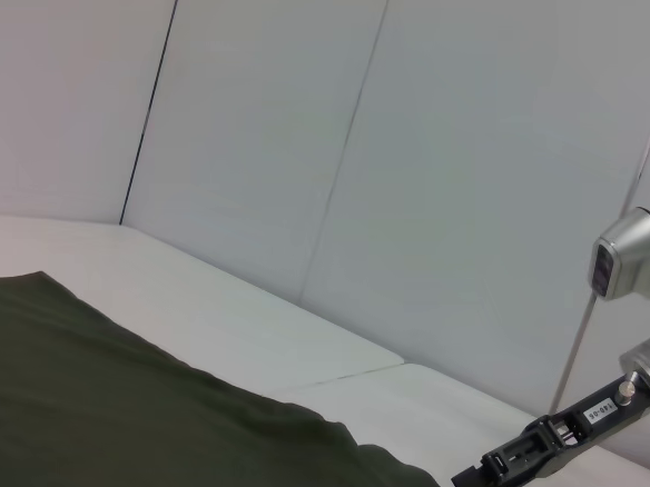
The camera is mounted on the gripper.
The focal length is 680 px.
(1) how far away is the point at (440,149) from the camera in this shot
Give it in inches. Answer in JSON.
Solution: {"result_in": 33.2}
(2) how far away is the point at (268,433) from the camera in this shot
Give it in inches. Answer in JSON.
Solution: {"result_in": 20.0}
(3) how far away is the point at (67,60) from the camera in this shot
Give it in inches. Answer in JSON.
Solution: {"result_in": 37.7}
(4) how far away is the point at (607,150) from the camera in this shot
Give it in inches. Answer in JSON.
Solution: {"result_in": 29.0}
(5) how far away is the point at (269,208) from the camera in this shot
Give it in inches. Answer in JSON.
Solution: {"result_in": 38.8}
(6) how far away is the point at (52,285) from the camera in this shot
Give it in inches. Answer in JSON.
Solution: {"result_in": 27.2}
